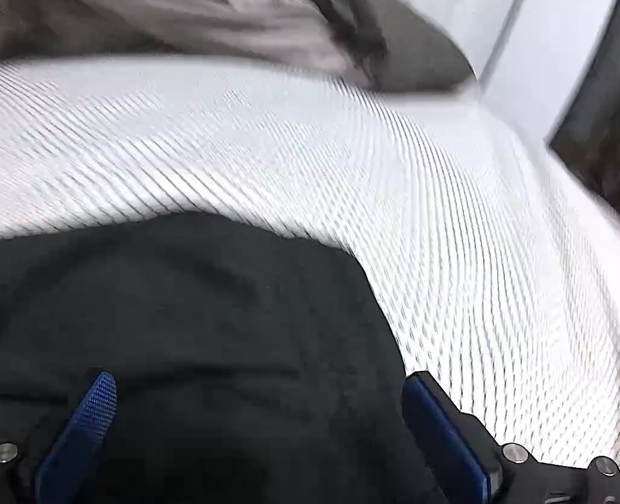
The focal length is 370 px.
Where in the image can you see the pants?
[122, 330]

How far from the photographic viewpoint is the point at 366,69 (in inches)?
25.40

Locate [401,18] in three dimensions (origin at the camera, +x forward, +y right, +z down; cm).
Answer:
(65.0, 20.9, -47.9)

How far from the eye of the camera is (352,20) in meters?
0.606

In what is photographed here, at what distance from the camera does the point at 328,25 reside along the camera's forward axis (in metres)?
0.633

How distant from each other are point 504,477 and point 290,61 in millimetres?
701

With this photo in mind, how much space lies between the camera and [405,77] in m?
0.648

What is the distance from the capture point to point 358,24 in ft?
1.991

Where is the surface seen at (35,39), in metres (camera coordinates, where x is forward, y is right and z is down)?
(0.457, -0.476, -0.402)

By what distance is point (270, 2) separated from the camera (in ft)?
1.927

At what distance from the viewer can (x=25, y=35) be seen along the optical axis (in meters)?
0.438

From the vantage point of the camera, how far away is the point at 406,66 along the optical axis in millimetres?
639

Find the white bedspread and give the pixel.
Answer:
[453, 222]
